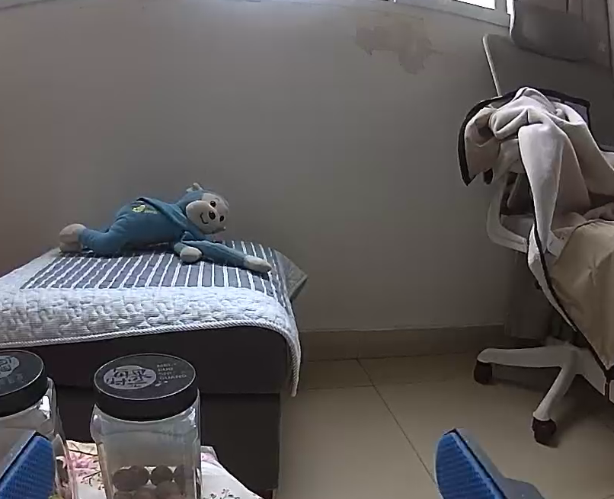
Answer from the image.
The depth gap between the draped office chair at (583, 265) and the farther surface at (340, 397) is 33.9 cm.
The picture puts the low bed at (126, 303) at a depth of 66.3 cm.
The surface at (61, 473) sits 36.7 cm from the camera.
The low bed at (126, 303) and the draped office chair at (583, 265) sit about 84.8 cm from each other.
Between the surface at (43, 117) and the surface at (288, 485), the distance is 109.1 cm.
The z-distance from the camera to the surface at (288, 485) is 82.3 cm.
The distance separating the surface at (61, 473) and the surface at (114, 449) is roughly 8.7 cm.
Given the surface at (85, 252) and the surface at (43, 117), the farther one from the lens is the surface at (43, 117).
